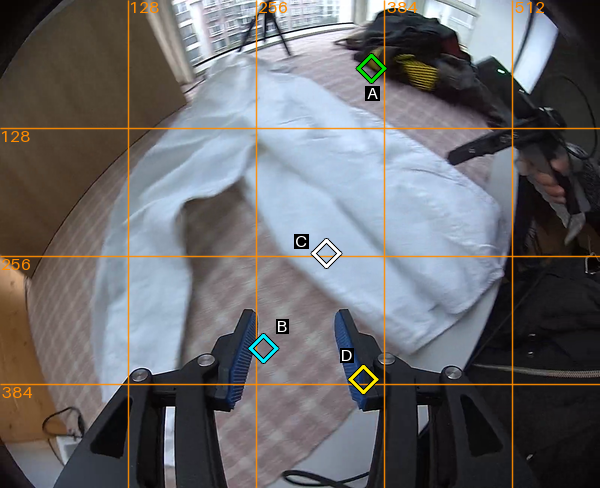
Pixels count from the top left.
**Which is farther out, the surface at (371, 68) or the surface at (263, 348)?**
The surface at (371, 68).

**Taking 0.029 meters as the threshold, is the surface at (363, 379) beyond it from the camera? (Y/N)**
Y.

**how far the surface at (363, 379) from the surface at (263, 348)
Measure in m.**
0.16 meters.

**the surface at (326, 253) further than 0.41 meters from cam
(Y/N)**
N.

